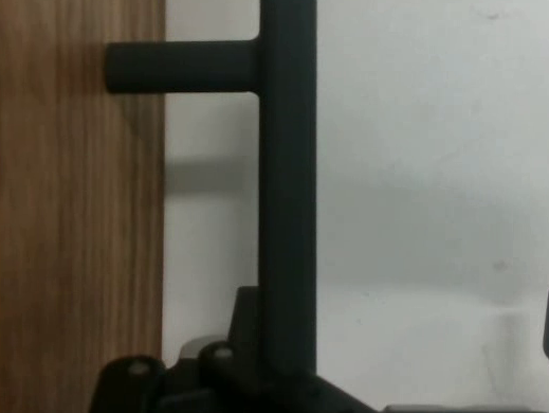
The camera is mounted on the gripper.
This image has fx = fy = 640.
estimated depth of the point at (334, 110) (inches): 9
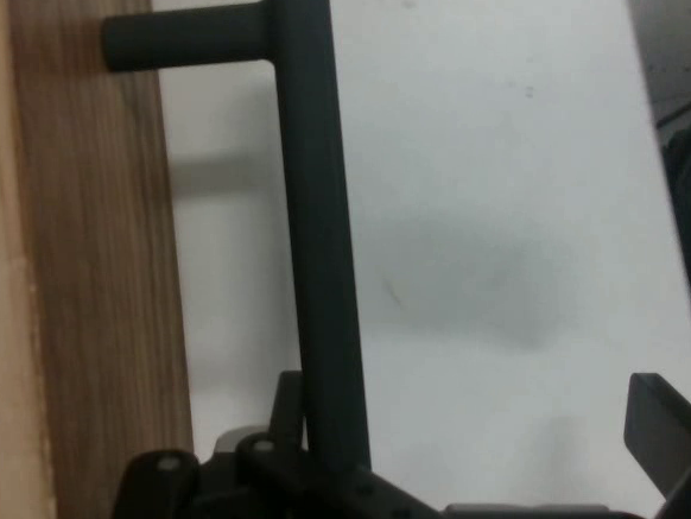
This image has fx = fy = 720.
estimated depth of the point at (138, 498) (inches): 4
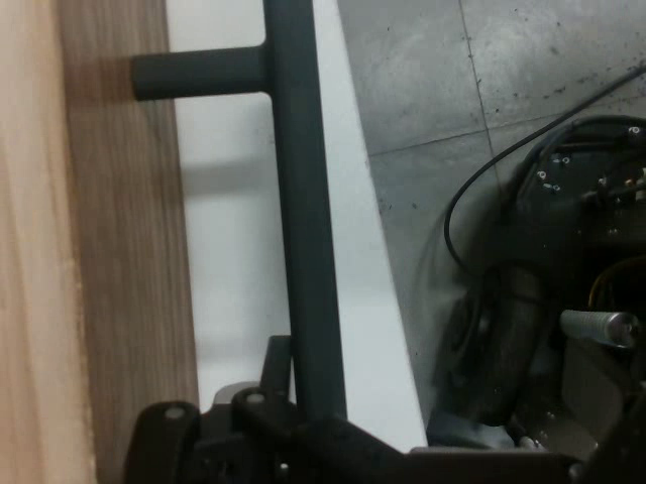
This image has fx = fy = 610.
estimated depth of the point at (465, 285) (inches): 33
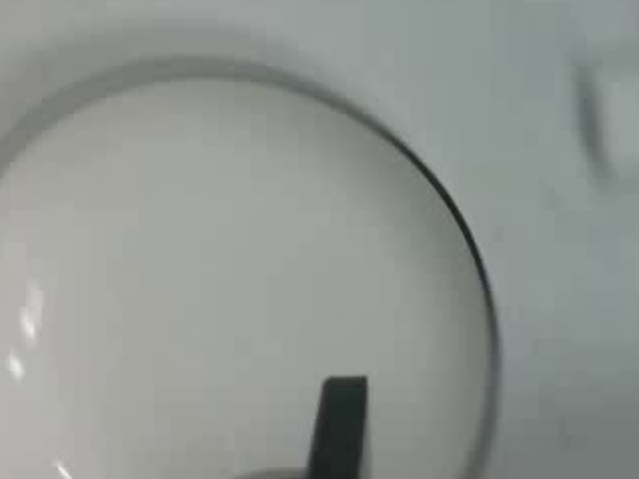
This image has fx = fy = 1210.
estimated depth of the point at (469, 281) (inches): 16
